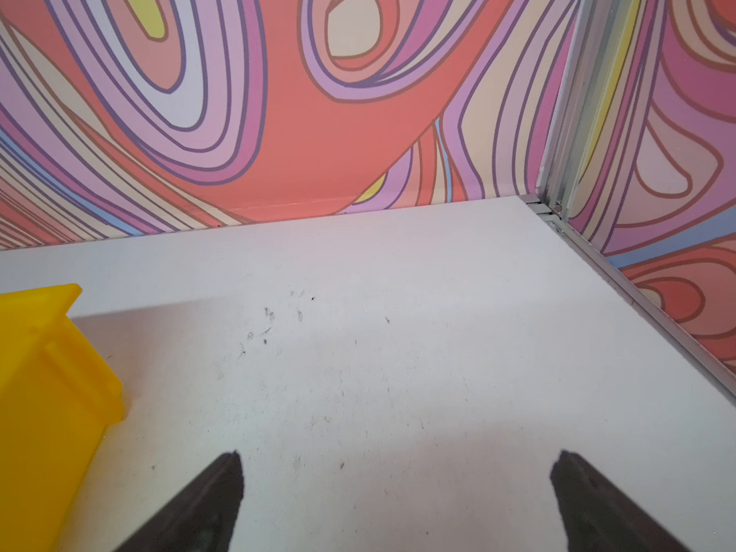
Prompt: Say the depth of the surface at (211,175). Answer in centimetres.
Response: 42.5 cm.

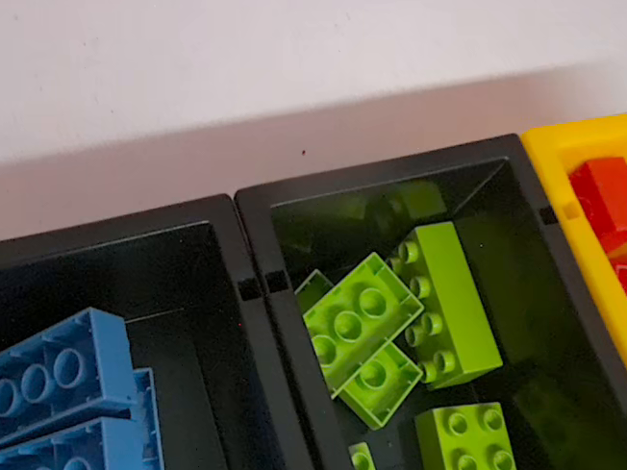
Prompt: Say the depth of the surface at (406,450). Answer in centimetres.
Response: 28.8 cm.

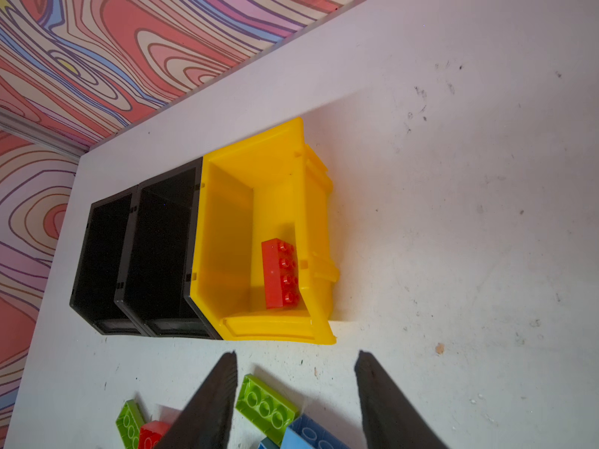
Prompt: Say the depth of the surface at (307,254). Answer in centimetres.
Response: 19.2 cm.

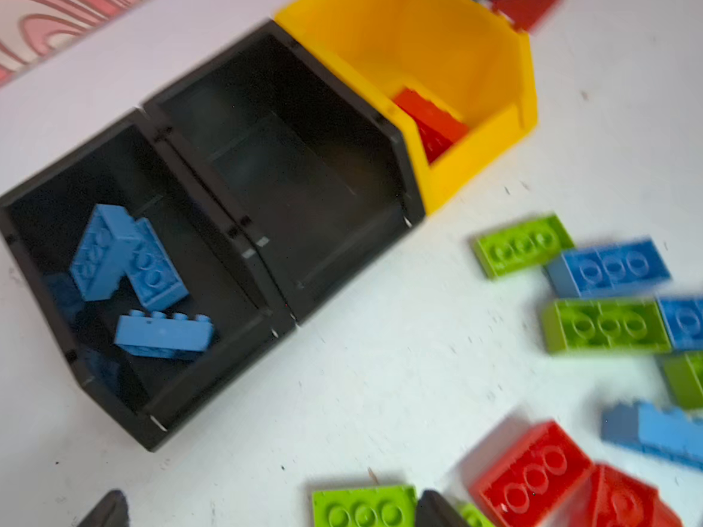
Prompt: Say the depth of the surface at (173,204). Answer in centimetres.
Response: 32.4 cm.

